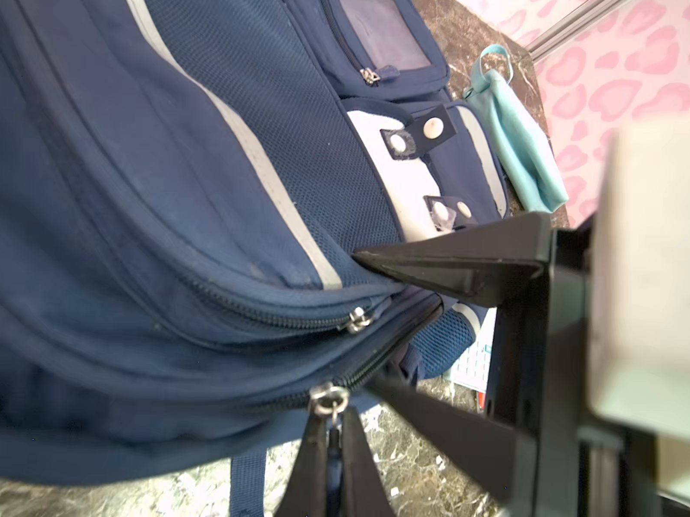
camera depth of point x=280, y=488 - 21.7 cm
distance from camera to point x=500, y=143 - 45.5 cm
point x=176, y=120 distance from lens - 10.1 cm
point x=163, y=123 depth - 9.8 cm
